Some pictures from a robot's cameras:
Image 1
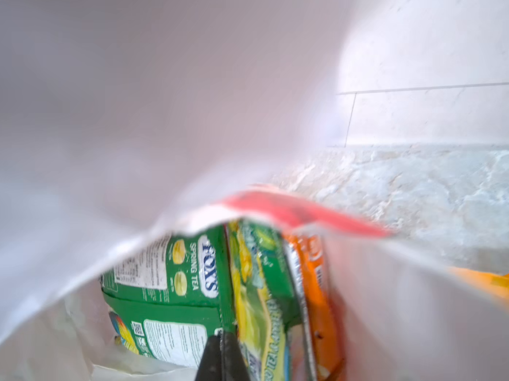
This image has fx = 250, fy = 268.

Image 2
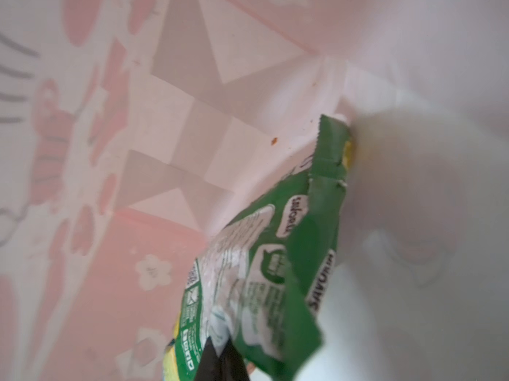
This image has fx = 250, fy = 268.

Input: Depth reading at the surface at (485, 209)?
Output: 12.0 centimeters
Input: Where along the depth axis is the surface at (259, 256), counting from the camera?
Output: 9.4 centimeters
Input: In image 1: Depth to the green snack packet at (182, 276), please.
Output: 18.0 centimeters
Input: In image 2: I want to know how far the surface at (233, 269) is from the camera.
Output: 9.8 centimeters
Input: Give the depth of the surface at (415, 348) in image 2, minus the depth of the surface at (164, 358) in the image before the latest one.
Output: -7.1 centimeters
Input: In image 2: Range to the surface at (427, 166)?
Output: 13.9 centimeters
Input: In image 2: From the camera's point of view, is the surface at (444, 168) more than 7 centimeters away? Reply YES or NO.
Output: YES
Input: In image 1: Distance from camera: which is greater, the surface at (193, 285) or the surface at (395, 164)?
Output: The surface at (395, 164)
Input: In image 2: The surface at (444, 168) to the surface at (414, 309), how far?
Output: 6.6 centimeters
